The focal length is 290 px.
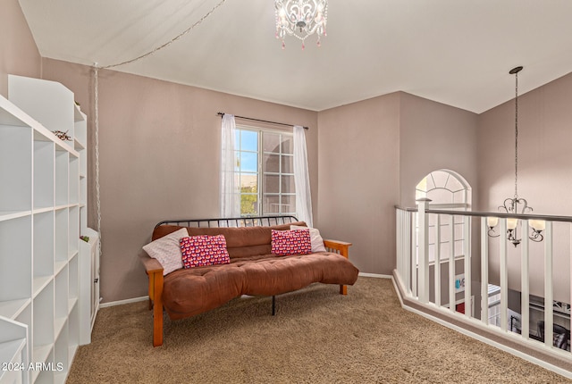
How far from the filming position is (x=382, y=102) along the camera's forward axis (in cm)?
397

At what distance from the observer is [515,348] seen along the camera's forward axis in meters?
2.00

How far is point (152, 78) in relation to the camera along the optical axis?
3.18 meters

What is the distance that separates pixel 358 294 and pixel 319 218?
148 centimetres

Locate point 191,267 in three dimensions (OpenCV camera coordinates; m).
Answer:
(-0.86, 0.69, 2.68)

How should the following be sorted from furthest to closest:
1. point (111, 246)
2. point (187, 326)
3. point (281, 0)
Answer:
point (111, 246), point (187, 326), point (281, 0)

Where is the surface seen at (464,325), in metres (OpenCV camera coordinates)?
(1.41, 1.05, 2.31)

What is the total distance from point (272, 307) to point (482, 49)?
3.41 m

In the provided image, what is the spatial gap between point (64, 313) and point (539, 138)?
5.86 metres

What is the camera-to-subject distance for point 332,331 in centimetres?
236

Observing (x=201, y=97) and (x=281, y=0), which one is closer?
(x=281, y=0)

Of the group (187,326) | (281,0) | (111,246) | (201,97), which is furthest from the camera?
(201,97)

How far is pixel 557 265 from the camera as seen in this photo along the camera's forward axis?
4129 millimetres

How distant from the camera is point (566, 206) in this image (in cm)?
403

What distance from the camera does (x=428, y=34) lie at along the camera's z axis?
2.76m

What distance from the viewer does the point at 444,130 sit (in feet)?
14.7

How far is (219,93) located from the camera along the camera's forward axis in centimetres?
362

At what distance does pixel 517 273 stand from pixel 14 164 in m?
5.95

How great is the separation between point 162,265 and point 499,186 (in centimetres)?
514

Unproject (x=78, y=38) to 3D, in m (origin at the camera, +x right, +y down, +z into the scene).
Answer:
(-1.74, -1.28, 2.46)

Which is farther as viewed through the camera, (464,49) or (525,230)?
(464,49)

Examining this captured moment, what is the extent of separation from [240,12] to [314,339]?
8.57 feet

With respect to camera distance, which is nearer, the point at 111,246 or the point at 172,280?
the point at 172,280
